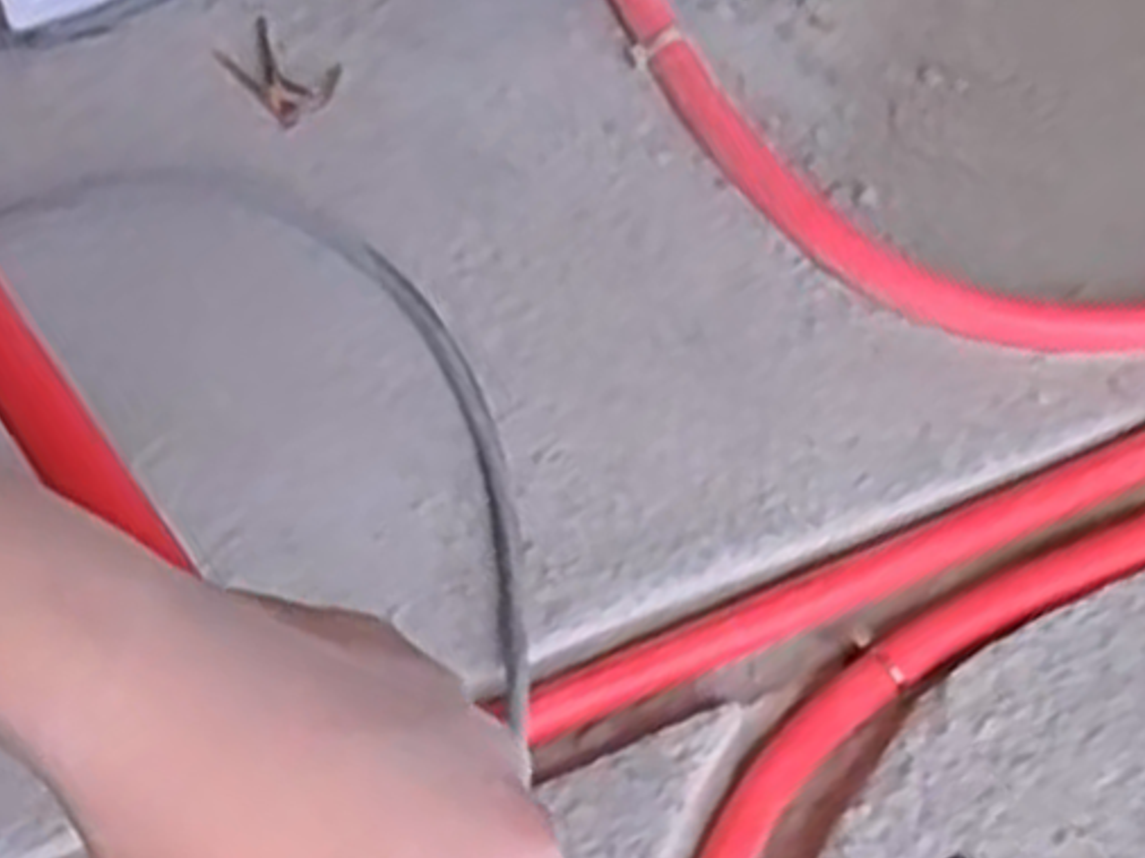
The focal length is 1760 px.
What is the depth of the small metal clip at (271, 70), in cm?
78.2
